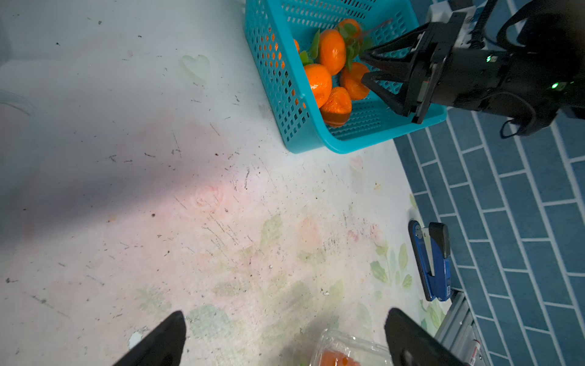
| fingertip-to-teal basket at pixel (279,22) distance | 0.239 m. |
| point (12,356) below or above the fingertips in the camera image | Below. |
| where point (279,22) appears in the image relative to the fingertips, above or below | Above. |
